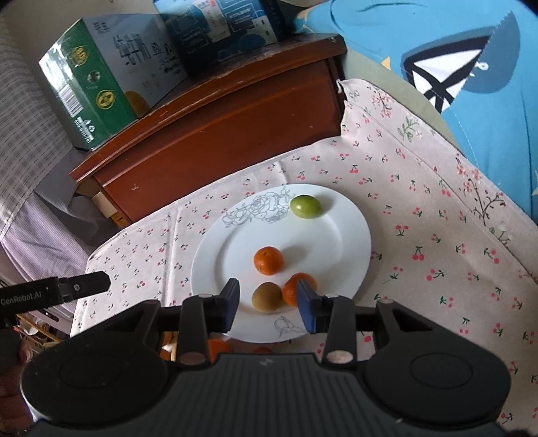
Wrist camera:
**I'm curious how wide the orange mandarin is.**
3.0 centimetres

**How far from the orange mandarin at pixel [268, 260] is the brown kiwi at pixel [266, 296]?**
4.2 centimetres

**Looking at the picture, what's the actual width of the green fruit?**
3.8 centimetres

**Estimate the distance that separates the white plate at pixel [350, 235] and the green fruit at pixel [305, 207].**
6.1 centimetres

